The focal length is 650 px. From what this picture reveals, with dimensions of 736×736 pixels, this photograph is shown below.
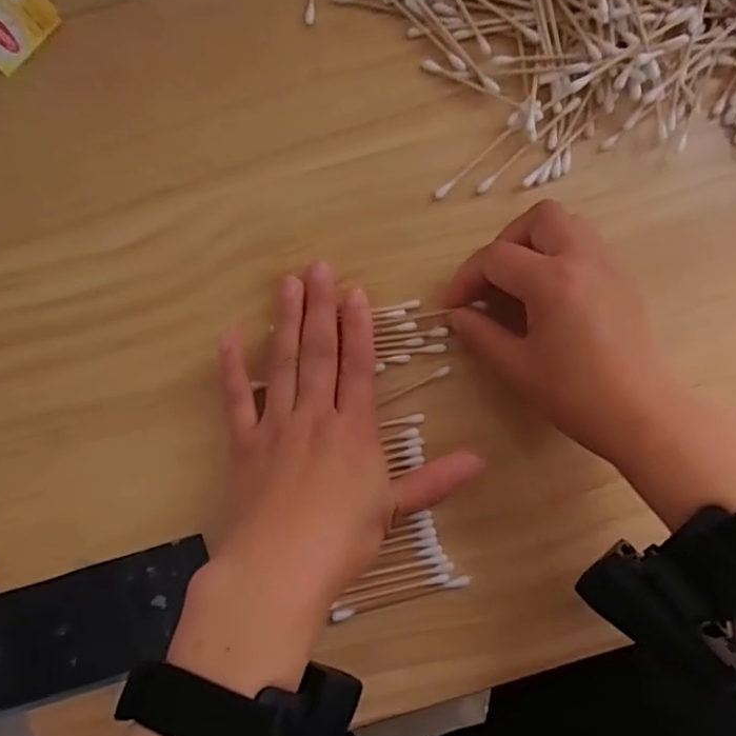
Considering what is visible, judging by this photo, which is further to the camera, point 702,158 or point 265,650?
point 702,158

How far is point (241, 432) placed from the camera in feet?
1.043

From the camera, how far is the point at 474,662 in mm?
325

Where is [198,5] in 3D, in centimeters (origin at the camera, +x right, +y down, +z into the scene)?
(-9.4, -19.9, 37.5)

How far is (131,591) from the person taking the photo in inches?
13.14

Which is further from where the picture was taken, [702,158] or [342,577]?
[702,158]

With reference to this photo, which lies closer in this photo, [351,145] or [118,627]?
[118,627]

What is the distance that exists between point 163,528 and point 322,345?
0.126 meters

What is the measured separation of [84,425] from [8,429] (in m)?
0.037

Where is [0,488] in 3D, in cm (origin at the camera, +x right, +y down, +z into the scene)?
(-19.2, 6.3, 33.7)

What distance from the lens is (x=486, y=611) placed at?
333 millimetres

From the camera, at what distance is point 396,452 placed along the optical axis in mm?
337

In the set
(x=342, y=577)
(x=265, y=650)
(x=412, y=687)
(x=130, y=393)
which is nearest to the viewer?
(x=265, y=650)

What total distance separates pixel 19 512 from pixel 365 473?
18.7 centimetres

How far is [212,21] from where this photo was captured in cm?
37.5

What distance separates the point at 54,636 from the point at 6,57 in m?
0.312

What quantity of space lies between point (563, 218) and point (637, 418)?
10.6 centimetres

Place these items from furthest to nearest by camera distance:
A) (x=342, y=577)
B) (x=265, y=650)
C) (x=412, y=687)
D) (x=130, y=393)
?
(x=130, y=393)
(x=412, y=687)
(x=342, y=577)
(x=265, y=650)

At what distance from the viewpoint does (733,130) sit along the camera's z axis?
1.184 feet

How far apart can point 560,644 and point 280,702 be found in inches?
6.30

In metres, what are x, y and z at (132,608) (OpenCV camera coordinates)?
(-0.123, 0.125, 0.333)

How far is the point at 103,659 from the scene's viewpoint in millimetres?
329

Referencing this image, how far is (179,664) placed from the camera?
0.755 feet
